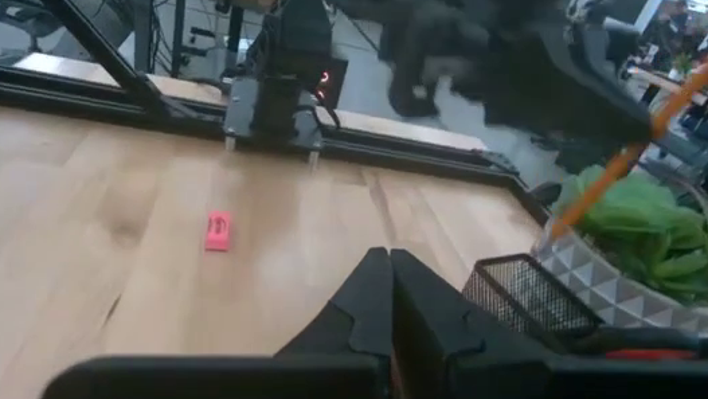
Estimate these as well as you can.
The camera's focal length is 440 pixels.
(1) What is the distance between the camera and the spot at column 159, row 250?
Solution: 14.3 in
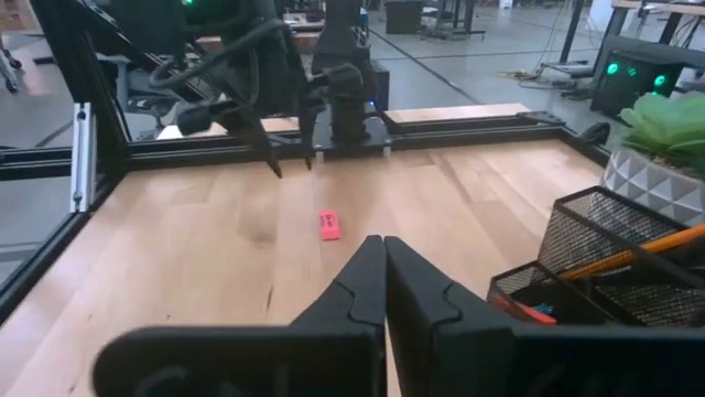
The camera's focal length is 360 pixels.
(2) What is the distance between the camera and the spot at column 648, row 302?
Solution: 9.5 in
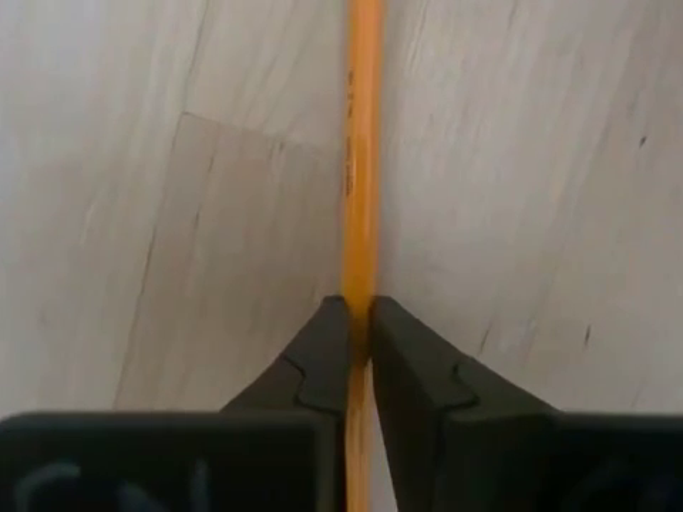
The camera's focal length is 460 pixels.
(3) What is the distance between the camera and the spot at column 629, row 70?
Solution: 3.6 in
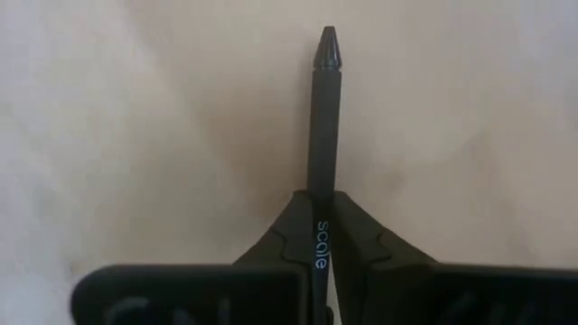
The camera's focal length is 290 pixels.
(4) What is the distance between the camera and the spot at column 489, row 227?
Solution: 5.2 in
